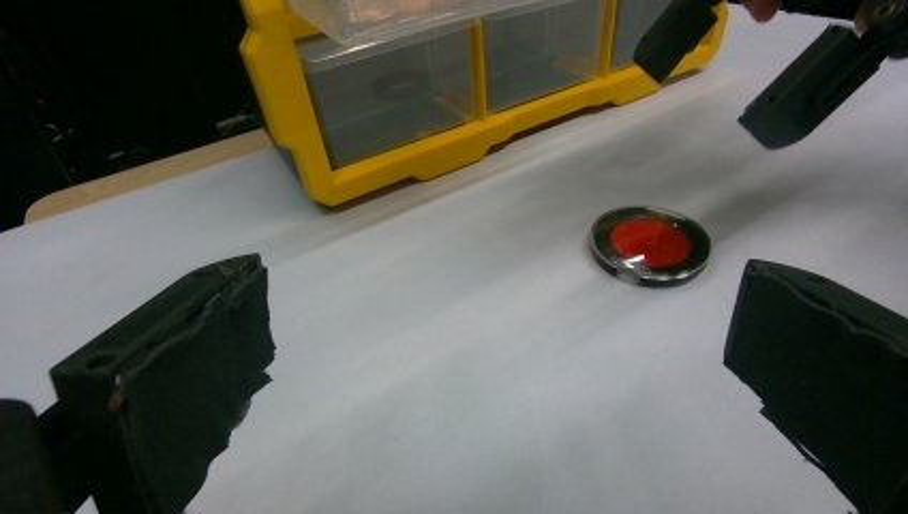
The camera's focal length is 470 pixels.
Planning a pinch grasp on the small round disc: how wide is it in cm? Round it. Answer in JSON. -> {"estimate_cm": 6}
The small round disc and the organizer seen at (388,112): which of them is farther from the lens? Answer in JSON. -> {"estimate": "organizer"}
